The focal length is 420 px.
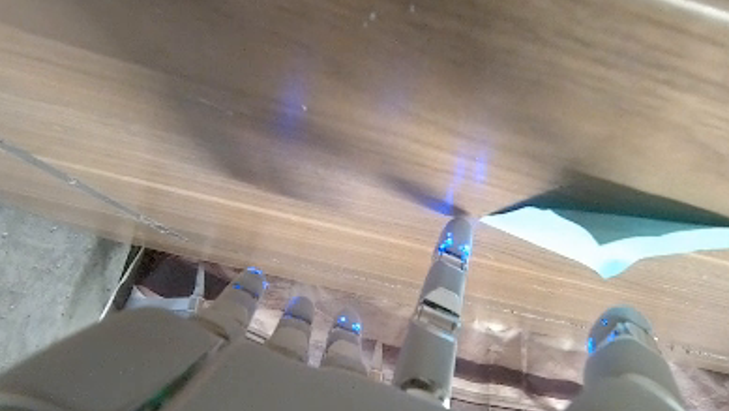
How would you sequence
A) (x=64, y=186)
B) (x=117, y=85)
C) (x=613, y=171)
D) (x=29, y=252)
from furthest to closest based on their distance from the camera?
(x=29, y=252) > (x=64, y=186) > (x=117, y=85) > (x=613, y=171)

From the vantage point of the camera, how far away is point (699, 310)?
0.898 ft

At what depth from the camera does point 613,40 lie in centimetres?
7.9

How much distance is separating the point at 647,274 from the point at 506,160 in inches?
5.71

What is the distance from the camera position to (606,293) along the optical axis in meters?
0.284

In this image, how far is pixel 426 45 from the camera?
93 millimetres

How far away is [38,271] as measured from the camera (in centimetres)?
63.6

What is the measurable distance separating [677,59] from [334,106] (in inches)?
3.24

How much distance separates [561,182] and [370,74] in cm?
7.4

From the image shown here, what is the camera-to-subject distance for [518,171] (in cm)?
13.7

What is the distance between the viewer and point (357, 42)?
0.098 metres

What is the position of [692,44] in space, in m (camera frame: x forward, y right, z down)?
(0.075, 0.058, -0.026)

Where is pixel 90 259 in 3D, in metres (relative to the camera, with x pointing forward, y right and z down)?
(0.763, -0.481, 0.094)

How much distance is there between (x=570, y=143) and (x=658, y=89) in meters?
0.029

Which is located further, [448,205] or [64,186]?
[64,186]

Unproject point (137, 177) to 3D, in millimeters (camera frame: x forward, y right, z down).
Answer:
(266, -136, -14)

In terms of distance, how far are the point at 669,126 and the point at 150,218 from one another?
427 millimetres

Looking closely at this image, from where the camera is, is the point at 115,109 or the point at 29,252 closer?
the point at 115,109

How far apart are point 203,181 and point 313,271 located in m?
0.329

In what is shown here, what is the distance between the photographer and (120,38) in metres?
0.121

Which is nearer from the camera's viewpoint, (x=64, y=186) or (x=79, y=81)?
(x=79, y=81)

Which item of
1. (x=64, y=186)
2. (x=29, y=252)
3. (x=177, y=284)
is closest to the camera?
(x=64, y=186)

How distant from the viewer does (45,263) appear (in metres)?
0.649
